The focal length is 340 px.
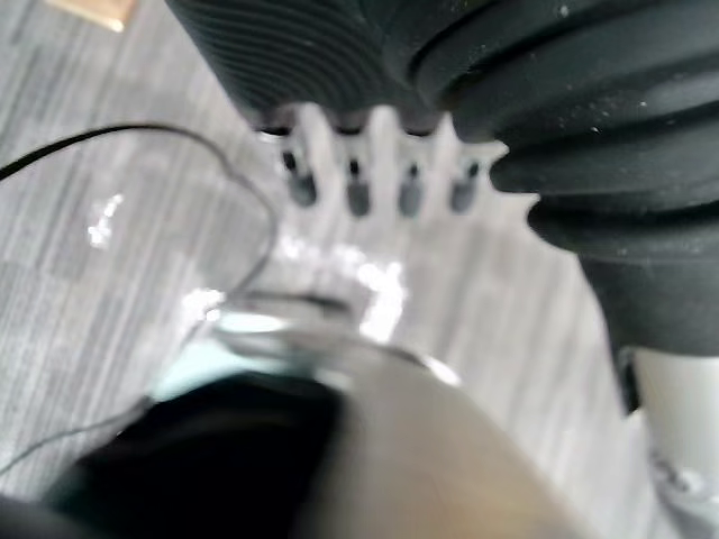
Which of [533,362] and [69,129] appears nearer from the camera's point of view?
[69,129]

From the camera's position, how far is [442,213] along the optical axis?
597 mm

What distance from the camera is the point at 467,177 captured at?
147 millimetres

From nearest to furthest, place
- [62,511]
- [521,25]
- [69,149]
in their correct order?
[521,25] < [62,511] < [69,149]

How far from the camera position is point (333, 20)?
0.223 ft

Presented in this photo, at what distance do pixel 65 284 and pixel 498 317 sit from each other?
0.688m

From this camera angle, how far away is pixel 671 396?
12.0 centimetres

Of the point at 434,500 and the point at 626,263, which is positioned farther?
the point at 434,500

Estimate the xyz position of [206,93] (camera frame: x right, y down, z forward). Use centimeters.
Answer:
(-24.7, -27.9, 51.1)

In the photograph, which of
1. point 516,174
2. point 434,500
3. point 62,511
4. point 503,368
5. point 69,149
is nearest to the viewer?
point 516,174

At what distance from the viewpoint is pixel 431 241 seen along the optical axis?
0.596 metres

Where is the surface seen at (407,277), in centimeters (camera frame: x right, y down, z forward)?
(6.4, -0.3, 58.9)

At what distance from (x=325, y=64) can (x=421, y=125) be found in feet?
0.120

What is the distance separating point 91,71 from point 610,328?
681 mm

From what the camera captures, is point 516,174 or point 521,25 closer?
point 521,25

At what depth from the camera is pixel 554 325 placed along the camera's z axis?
66.2 cm

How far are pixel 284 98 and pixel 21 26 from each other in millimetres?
675

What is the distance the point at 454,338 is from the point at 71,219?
0.621m

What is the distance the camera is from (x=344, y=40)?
73 millimetres

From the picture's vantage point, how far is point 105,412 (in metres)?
0.492

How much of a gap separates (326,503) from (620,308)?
0.159 metres

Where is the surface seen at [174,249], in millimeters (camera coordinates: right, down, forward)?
(-292, -44, 506)

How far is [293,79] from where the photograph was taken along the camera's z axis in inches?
3.38
